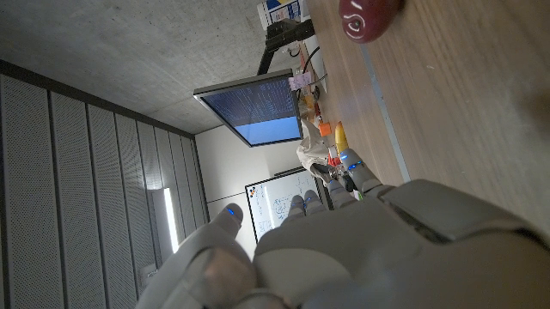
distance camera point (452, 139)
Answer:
15.1 cm.
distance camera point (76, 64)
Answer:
115.1 cm.
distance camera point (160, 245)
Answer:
164.3 cm.
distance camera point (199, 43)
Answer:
121.8 cm.
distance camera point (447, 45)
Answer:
13.4 cm.
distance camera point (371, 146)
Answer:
33.5 cm.
